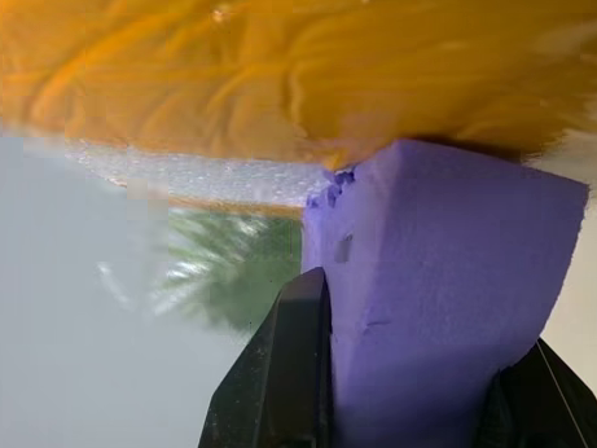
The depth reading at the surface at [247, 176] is three inches.
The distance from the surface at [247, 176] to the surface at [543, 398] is two inches.
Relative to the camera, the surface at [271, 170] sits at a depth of three inches.
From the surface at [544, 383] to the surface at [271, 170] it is two inches.
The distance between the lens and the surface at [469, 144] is two inches.
